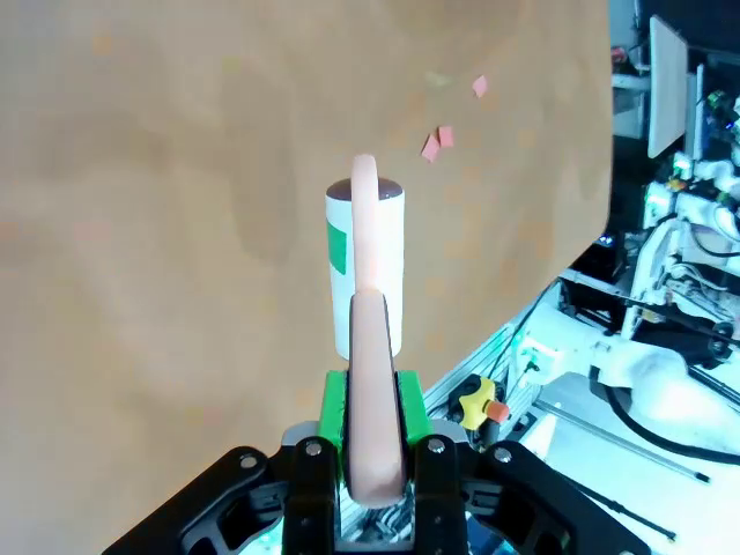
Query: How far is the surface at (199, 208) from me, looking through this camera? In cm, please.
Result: 26.8
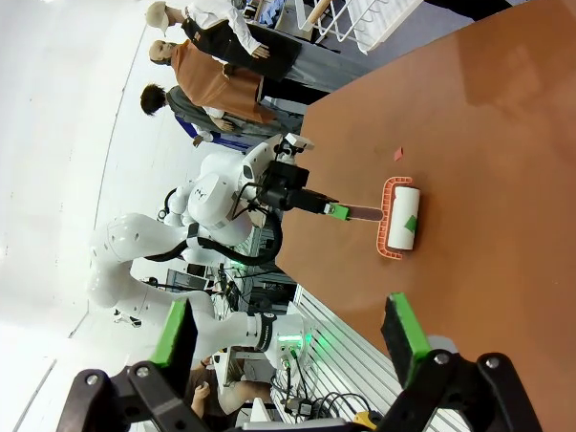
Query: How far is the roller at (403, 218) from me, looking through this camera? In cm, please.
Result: 55.0
